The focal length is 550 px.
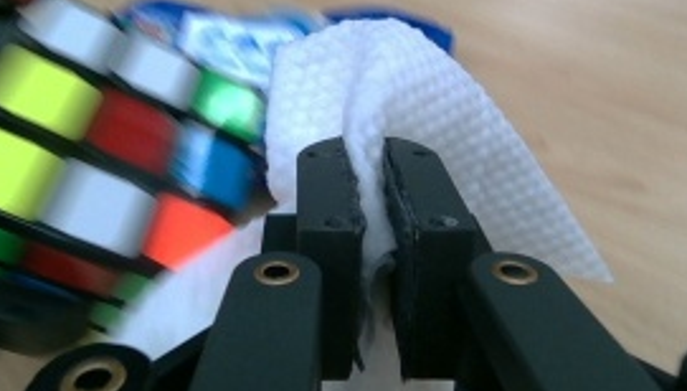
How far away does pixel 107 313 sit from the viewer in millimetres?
124

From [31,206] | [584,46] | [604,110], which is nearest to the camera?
[31,206]

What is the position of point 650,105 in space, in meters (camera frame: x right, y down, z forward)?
(0.168, -0.050, 0.306)

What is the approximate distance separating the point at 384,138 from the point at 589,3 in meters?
0.334

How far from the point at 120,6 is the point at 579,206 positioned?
37.7 centimetres

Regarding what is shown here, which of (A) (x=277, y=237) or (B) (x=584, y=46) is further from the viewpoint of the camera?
(B) (x=584, y=46)

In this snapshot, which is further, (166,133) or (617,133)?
(617,133)

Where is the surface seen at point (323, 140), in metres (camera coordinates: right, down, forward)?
(-0.004, -0.011, 0.108)

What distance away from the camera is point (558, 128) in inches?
11.80

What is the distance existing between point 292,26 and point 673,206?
207mm

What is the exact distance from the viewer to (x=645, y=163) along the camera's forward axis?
278mm

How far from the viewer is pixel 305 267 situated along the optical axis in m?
0.072

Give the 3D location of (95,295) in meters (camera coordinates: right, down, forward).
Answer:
(-0.055, 0.022, 0.120)

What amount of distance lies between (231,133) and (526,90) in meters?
0.225

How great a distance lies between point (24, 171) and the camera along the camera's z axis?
0.105 m

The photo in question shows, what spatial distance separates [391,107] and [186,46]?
193 millimetres

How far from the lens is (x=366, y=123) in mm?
113

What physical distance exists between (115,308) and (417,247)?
7.9cm

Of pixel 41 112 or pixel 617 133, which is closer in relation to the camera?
pixel 41 112

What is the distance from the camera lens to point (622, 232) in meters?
0.253

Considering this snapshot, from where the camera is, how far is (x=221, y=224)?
137mm

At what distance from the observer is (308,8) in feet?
1.325

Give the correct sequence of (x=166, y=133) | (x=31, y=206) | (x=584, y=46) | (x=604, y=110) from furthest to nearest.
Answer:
1. (x=584, y=46)
2. (x=604, y=110)
3. (x=166, y=133)
4. (x=31, y=206)
